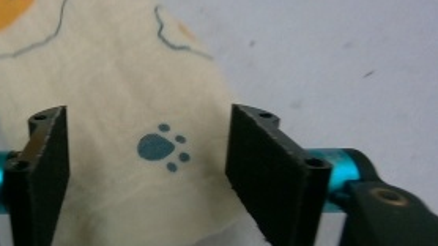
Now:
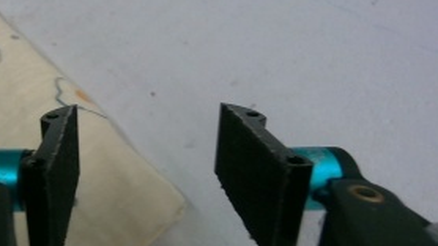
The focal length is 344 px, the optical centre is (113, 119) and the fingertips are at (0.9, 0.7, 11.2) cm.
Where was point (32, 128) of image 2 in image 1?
[131, 67]
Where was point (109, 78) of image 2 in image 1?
[201, 17]
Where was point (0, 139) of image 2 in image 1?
[90, 73]
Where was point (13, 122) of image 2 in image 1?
[105, 54]
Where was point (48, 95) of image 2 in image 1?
[147, 28]
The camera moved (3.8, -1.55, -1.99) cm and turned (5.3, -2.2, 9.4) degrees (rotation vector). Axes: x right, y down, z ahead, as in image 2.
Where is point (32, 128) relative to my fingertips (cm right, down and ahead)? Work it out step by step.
Match in image 1: (131, 67)
Lens distortion: small
Without the rotation = (131, 67) rotated by (-5.3, 2.2, -9.4) degrees = (138, 96)
Shift in x = 138 − 32 = 106 px
Pixels from centre = 138 − 113 = 25 px
Depth = (focal length × move right − pixels from centre × move ahead) ÷ shift = (344 × 3.8 − 25 × (-1.99)) ÷ 106 = (1307.2 − (-49.75)) ÷ 106 = 1356.95 ÷ 106 = 12.8 cm
Right of the camera = (x − centre x) × depth ÷ focal length = (32 − 113) × 12.8 ÷ 344 = -3.0 cm
Down from the camera = (y − centre y) × depth ÷ focal length = (128 − 119) × 12.8 ÷ 344 = 0.3 cm
From the fingertips = (right, down, depth) − fingertips = (-3.0, 0.3, 12.8) − (0.9, 0.7, 11.2) = (-3.9, -0.4, 1.6) cm
Is that point where the fingertips would close? no
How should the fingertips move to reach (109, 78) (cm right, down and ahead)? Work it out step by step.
Match in image 1: (201, 17)
Lens distortion: small
Without the rotation = (201, 17) rotated by (-5.3, 2.2, -9.4) degrees = (198, 36)
Shift in x = 198 − 109 = 89 px
Pixels from centre = 198 − 113 = 85 px
Depth = (focal length × move right − pixels from centre × move ahead) ÷ shift = (344 × 3.8 − 85 × (-1.99)) ÷ 89 = (1307.2 − (-169.15)) ÷ 89 = 1476.35 ÷ 89 = 16.6 cm
Right of the camera = (x − centre x) × depth ÷ focal length = (109 − 113) × 16.6 ÷ 344 = -0.2 cm
Down from the camera = (y − centre y) × depth ÷ focal length = (78 − 119) × 16.6 ÷ 344 = -2.0 cm
From the fingertips = (right, down, depth) − fingertips = (-0.2, -2.0, 16.6) − (0.9, 0.7, 11.2) = (-1.1, -2.7, 5.4) cm
Is that point where the fingertips would close? no
